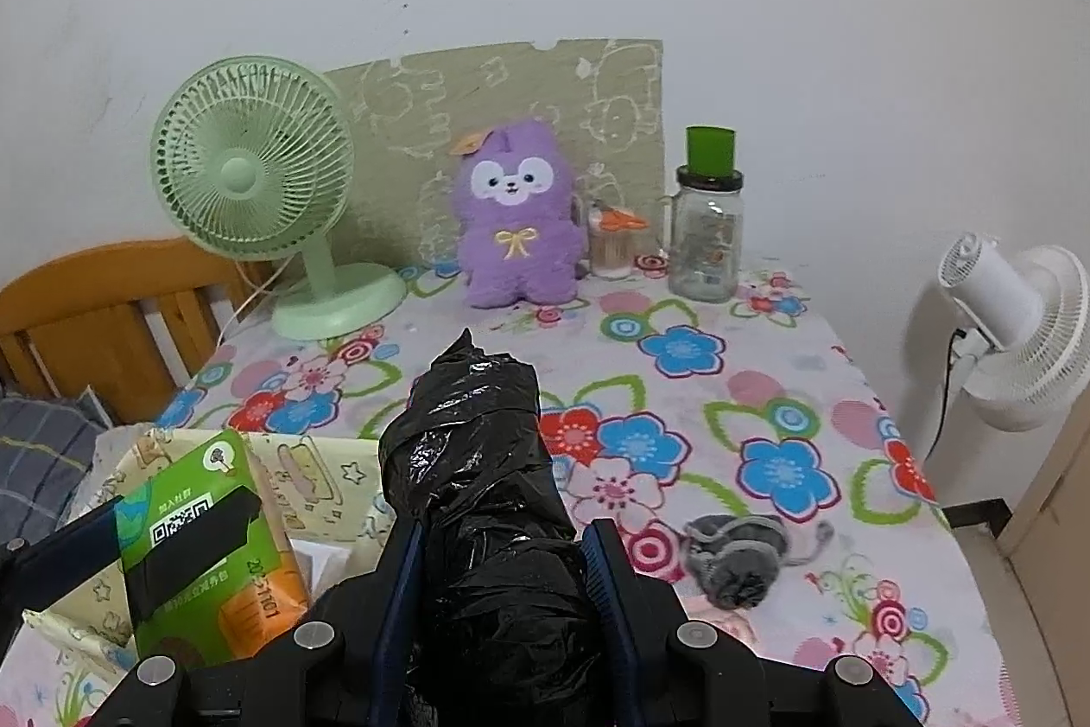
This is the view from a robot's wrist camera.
Prompt: Going left to right through the image, is the green desk fan the first of the green desk fan and the green lid you would count?
Response: yes

Prompt: If the gripper is at the image centre, which way, left or right, must it move in the image to get away from the pack?
Response: right

Prompt: If the green lid stays put and the green desk fan is nudged so they separate, which way is the green desk fan nudged, right or left, as the camera sees it?
Response: left

Prompt: Imagine showing someone this image flipped left-to-right; which object would they see farther left, the pack or the purple plush toy?
Response: the purple plush toy

Prompt: If pixel rows were numbered from the bottom of the photo upward, which of the pack or the green desk fan would sit on a higher-numbered row?
Response: the green desk fan

Prompt: If this photo were converted to a disparity image with closer points shown lighter, which would be darker, the pack or the green desk fan?
Response: the green desk fan

